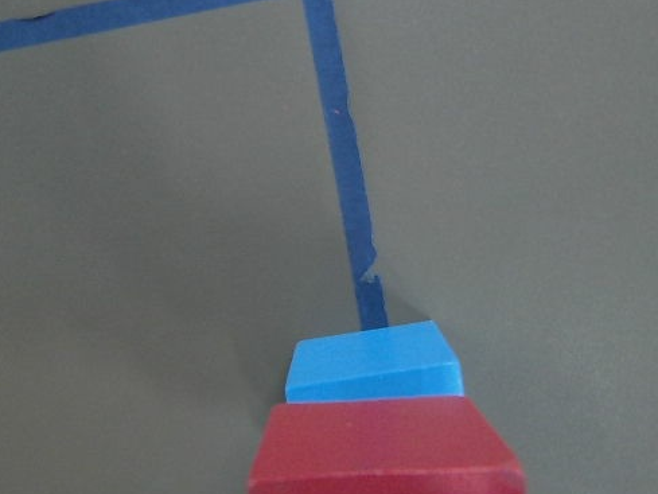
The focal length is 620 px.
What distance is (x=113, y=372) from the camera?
0.227 metres

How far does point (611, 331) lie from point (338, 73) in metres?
0.134

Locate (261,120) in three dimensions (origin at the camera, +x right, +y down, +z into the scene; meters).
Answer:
(-0.023, -0.044, 0.216)

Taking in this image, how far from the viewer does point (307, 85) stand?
0.703 ft

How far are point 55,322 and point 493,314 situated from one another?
6.16 inches

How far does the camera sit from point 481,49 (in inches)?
8.36

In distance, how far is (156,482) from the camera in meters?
0.232

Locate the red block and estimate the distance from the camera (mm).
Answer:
[385,475], 115 mm

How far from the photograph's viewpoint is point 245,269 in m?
0.222

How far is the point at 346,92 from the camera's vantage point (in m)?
0.215

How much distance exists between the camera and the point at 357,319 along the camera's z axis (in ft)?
0.735

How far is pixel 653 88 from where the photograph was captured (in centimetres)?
21.3

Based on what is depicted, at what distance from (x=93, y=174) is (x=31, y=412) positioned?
3.55 inches

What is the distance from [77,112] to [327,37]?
0.296ft

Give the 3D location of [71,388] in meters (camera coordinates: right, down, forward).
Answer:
(-0.093, 0.051, 0.228)

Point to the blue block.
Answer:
(373, 362)
